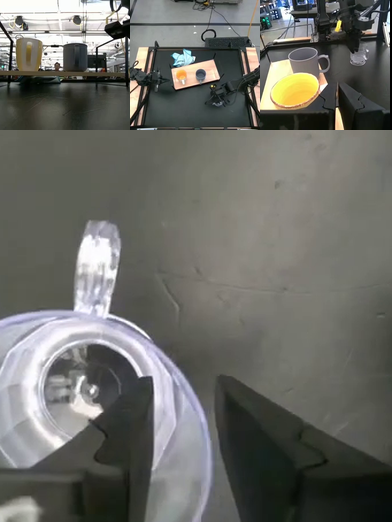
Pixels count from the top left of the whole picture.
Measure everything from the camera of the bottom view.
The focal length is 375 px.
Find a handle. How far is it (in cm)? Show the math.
Location: (96, 263)
Edges: (90, 314), (103, 221)
Span in the image = √((103 - 90)² + (314 - 221)²) = 94 px
Real span ≈ 4.3 cm
Distance from the camera = focal length · real span / span in the image = 375 · 4.3 / 94 = 17.2 cm
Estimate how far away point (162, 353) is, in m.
0.17
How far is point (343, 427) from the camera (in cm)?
17.7
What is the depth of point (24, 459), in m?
0.17
